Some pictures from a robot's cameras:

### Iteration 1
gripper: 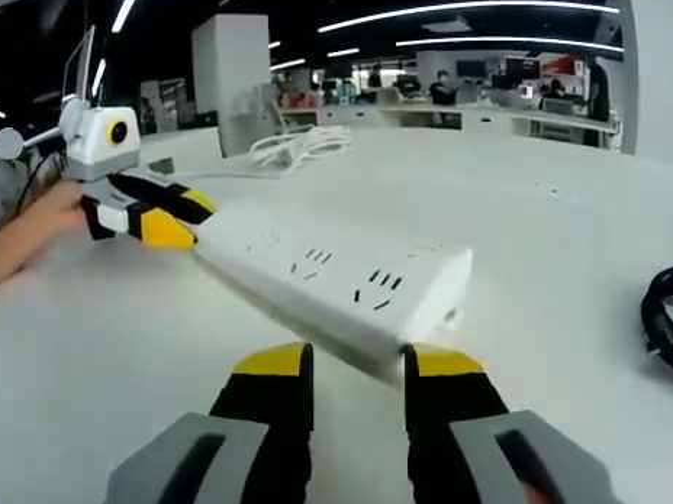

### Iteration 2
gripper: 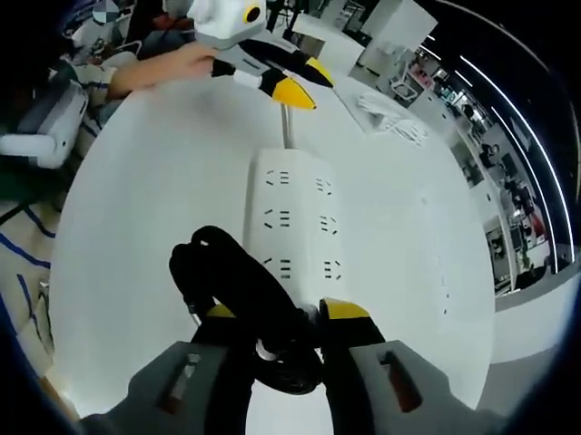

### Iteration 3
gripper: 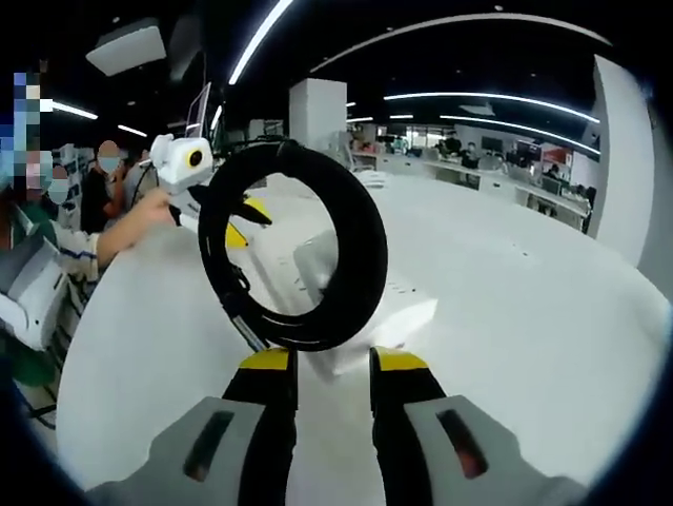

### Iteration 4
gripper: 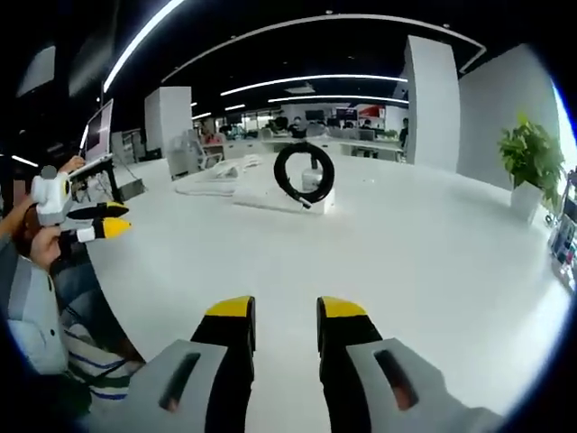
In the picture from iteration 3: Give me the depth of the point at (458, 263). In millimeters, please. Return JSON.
{"estimate_mm": 248}
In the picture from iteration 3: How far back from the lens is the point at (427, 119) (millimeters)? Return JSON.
{"estimate_mm": 4225}
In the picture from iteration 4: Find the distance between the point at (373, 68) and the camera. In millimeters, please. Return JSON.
{"estimate_mm": 2961}
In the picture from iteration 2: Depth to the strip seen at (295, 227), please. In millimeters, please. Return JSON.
{"estimate_mm": 170}
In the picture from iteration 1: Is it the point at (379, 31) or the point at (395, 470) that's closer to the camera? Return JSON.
{"estimate": "point at (395, 470)"}
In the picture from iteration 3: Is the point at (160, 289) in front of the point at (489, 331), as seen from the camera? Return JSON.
{"estimate": false}
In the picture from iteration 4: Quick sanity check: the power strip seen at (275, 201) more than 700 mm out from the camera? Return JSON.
{"estimate": false}
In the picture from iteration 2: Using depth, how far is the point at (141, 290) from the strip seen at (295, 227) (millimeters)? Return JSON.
{"estimate_mm": 159}
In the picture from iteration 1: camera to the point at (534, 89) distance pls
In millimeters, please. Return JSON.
{"estimate_mm": 3348}
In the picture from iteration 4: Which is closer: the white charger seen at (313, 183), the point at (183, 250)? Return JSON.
{"estimate": "point at (183, 250)"}
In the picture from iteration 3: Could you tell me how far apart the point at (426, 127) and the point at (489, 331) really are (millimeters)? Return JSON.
{"estimate_mm": 5389}
